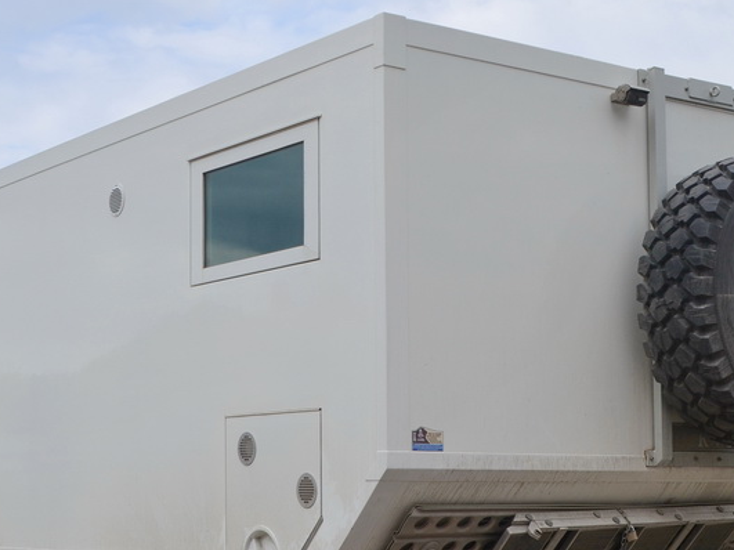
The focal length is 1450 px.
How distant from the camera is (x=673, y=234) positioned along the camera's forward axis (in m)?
6.10

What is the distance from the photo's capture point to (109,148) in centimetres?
721

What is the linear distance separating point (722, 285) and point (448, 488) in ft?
4.63

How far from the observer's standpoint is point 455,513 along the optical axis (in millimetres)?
5745

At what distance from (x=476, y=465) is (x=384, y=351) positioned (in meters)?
0.61

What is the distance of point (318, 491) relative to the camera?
223 inches

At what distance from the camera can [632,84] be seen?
21.7 ft

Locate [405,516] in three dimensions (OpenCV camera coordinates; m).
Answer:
(0.15, 0.94, 5.60)

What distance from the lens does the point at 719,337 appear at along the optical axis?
19.4 ft

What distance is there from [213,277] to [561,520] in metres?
1.85

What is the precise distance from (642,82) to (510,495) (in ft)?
6.61

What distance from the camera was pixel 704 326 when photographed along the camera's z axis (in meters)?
5.94

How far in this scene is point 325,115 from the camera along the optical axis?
5.92 m

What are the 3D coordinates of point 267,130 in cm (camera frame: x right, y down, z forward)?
(-42, -61, 620)

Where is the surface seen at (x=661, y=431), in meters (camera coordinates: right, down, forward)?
(1.27, 0.68, 6.29)

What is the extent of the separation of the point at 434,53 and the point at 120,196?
1.95m

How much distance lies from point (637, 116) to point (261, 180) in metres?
1.73

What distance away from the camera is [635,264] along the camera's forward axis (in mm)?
6451
